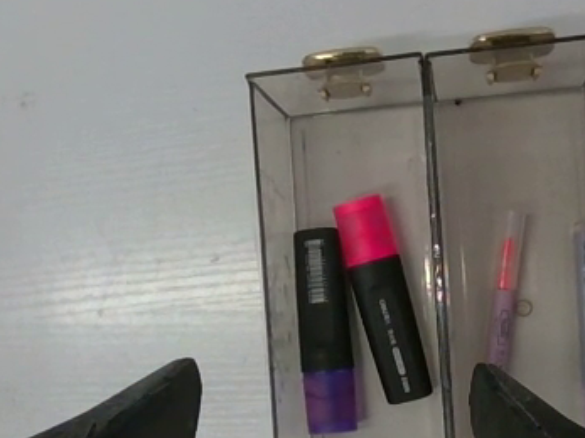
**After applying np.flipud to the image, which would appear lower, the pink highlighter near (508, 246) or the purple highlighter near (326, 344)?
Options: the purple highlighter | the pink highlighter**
the pink highlighter

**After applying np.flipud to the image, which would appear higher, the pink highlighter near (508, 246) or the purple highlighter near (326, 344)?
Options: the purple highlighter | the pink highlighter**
the purple highlighter

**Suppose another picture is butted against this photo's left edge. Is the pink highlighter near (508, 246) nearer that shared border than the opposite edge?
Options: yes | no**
no

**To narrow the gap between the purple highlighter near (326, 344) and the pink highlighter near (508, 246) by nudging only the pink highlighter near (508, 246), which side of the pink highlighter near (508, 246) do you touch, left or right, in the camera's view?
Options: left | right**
right

